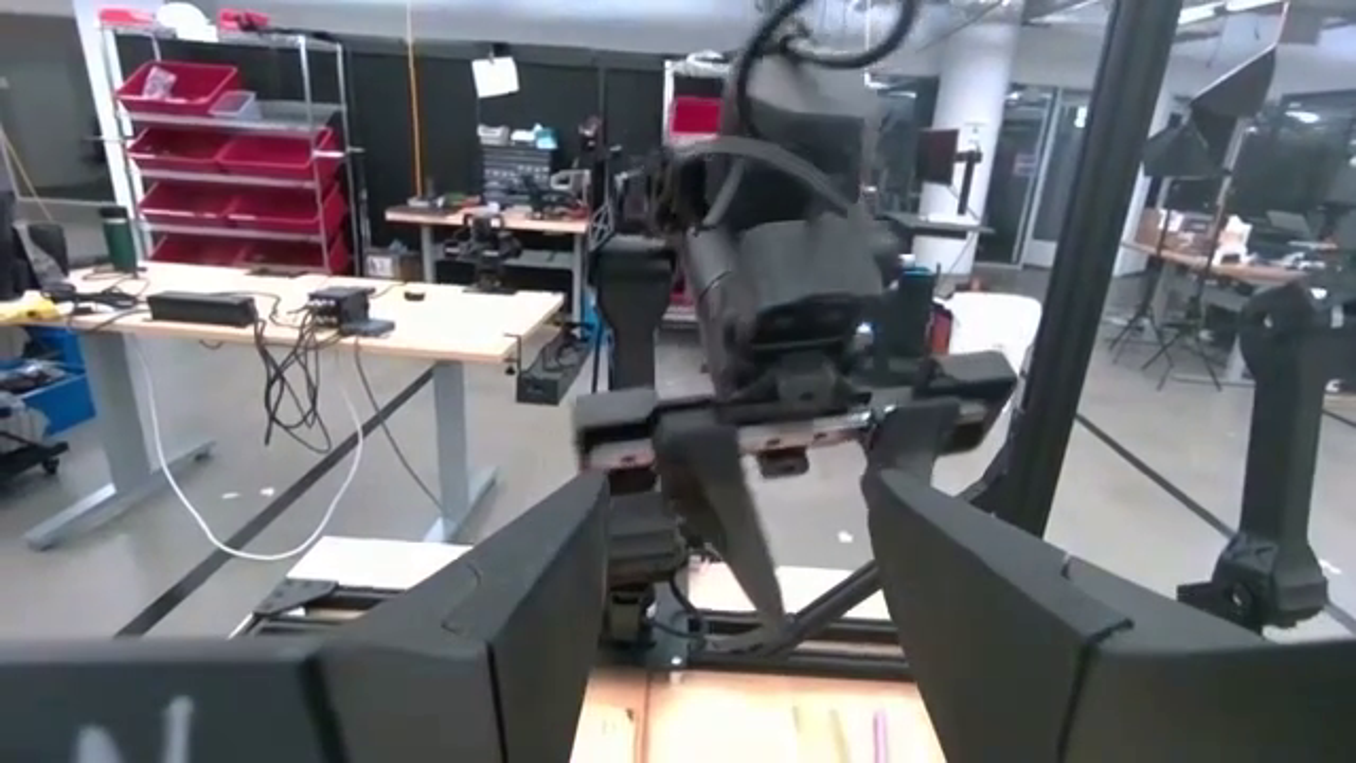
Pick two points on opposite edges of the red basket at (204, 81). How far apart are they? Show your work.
True size: about 70.1 cm
Edges: (119, 87), (238, 87)
Size in pixels = 238 - 119 = 119 px
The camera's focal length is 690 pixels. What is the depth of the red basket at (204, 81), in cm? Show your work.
Depth = focal length * true size / size in pixels = 690 * 70.1 / 119 = 406.5 cm
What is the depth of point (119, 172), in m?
4.486
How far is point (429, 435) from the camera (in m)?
3.065
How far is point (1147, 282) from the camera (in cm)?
502.7
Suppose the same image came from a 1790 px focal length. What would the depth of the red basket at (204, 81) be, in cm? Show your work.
Depth = focal length * true size / size in pixels = 1790 * 70.1 / 119 = 1054.4 cm
